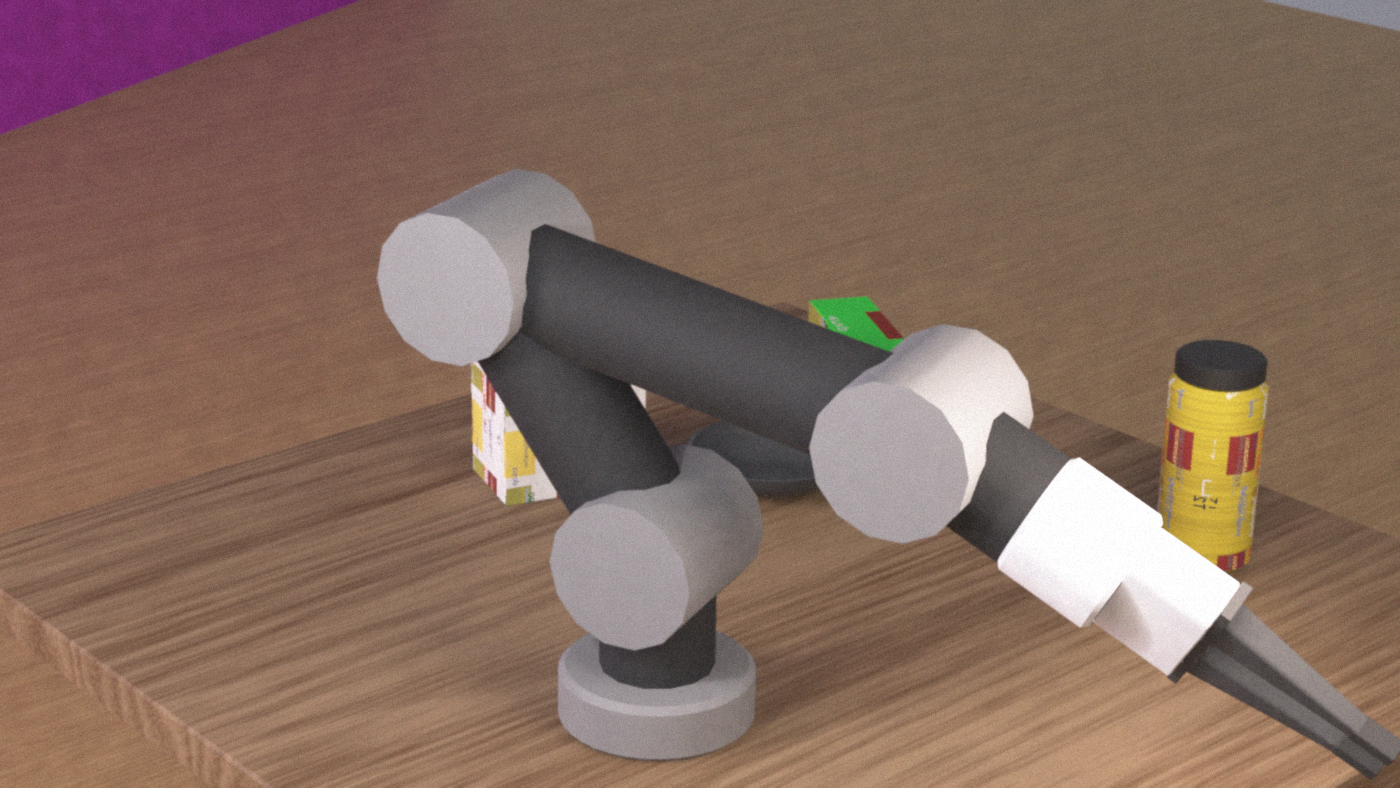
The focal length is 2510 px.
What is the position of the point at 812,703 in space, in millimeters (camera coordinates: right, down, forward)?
(66, 181, 1464)

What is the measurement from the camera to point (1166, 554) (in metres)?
1.24

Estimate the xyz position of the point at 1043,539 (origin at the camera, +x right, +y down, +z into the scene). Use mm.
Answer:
(171, 73, 1251)

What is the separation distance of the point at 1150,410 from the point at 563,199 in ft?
8.92

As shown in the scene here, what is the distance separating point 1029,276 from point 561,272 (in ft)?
10.88

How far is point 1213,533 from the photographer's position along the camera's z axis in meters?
1.61

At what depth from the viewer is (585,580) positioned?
1.38 metres

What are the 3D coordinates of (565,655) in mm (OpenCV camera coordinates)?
(-77, 150, 1441)

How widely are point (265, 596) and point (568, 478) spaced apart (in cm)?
29.6

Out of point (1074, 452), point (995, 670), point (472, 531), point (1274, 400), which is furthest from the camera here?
point (1274, 400)

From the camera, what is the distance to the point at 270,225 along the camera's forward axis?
4797mm

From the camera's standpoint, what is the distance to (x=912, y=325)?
4342mm

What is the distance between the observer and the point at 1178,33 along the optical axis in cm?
634.1

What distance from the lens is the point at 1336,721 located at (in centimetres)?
123.8

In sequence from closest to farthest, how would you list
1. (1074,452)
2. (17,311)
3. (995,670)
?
1. (995,670)
2. (1074,452)
3. (17,311)

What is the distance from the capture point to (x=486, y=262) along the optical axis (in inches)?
52.74

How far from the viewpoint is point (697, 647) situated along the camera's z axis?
1.41 meters

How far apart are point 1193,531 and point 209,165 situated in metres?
3.82

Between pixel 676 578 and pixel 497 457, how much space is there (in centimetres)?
38.9

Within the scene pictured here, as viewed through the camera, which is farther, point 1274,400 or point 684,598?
point 1274,400

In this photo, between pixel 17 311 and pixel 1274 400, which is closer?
pixel 1274 400

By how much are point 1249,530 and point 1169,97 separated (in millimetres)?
4275

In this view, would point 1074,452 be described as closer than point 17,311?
Yes
